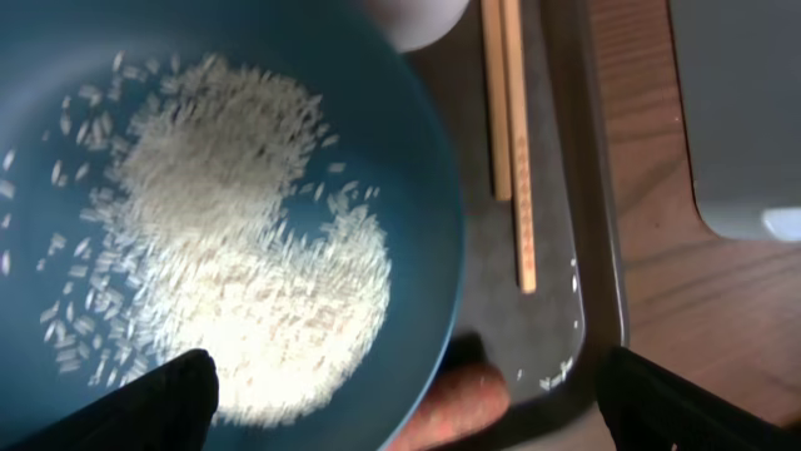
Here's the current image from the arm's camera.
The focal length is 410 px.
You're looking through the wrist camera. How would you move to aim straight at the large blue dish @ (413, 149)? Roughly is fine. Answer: 4 millimeters right, 33 millimeters up
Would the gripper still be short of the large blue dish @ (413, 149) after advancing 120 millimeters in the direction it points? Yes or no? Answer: No
